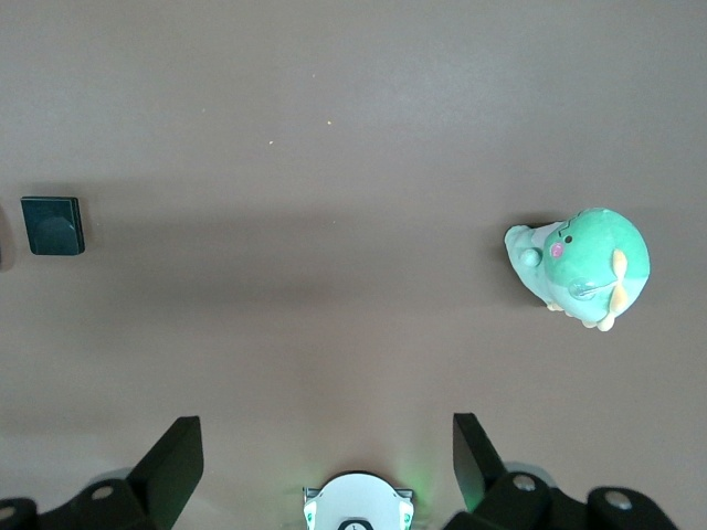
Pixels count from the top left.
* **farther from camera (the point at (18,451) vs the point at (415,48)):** point at (18,451)
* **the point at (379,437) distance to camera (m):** 0.700
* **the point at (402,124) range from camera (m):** 0.567
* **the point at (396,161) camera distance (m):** 0.581
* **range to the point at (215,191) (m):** 0.599
